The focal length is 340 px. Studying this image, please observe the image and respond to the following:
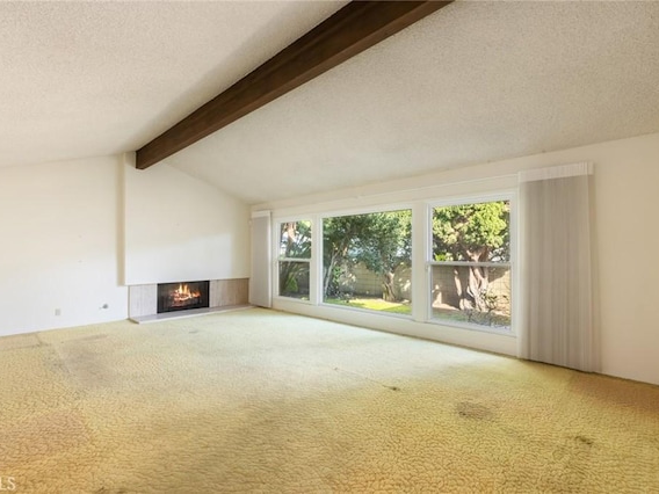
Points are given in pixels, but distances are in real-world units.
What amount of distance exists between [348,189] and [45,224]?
489cm

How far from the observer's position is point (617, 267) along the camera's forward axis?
3.45 m

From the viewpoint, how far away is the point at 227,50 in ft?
8.86

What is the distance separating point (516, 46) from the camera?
2.50m

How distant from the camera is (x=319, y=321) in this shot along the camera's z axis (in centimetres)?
598

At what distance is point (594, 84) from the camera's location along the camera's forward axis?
277 centimetres

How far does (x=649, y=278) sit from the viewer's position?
3.28 meters

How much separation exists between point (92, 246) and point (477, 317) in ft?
20.4

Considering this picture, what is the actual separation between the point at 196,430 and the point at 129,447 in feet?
1.34

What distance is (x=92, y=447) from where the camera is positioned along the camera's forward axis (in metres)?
2.11

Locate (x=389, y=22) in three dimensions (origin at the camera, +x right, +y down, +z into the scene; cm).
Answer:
(38, -143, 217)

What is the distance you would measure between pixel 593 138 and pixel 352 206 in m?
3.28

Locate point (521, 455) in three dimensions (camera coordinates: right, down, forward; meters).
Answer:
(1.16, 1.27, 2.11)

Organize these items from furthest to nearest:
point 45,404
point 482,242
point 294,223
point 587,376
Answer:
point 294,223, point 482,242, point 587,376, point 45,404

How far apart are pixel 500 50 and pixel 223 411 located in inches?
135

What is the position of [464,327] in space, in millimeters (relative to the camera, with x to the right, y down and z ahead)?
(1761, 1053, 4504)

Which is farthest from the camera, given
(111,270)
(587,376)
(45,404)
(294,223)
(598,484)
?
(294,223)

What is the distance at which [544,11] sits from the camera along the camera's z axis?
2184 mm

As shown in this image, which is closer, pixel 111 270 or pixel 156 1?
pixel 156 1

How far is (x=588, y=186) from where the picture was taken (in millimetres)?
3572

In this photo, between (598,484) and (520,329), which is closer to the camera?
(598,484)

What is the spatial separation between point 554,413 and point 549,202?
7.17 feet

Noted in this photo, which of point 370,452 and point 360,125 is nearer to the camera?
point 370,452
